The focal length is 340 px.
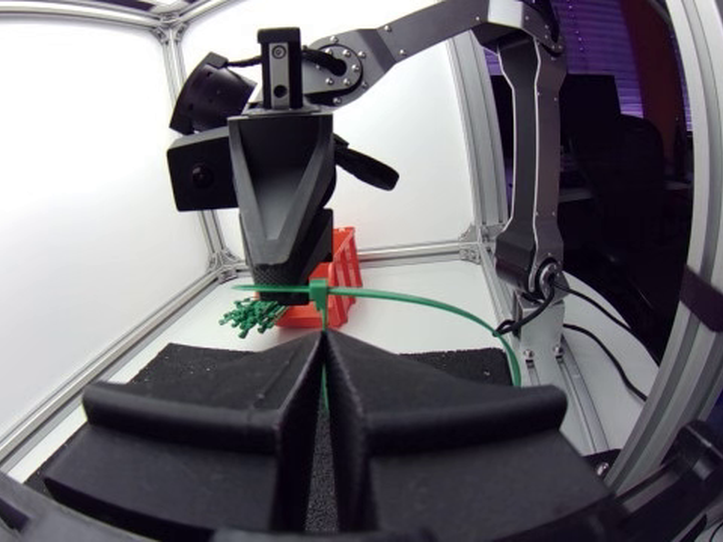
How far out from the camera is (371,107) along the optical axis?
27.70 inches

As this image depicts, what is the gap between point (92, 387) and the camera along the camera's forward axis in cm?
3.7

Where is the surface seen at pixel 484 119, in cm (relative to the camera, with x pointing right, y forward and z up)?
(26.6, 63.6, 31.0)

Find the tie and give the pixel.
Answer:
(425, 301)

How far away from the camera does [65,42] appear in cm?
38.3

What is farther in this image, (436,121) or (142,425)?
(436,121)

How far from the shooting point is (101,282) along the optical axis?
55.3 centimetres

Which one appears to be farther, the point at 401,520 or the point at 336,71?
the point at 336,71

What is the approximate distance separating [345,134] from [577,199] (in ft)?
3.218

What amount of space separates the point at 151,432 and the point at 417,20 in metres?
0.336

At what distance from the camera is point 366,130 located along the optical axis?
72.8 centimetres

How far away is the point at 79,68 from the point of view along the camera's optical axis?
1.440 feet

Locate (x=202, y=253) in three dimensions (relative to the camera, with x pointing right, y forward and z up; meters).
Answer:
(-0.446, 0.888, 0.045)

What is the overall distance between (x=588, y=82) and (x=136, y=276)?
1.930 meters

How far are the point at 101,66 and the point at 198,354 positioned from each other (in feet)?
2.225

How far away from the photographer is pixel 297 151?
0.470 ft

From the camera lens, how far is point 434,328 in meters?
0.541

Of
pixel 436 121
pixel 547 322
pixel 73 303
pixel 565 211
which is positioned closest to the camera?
pixel 547 322
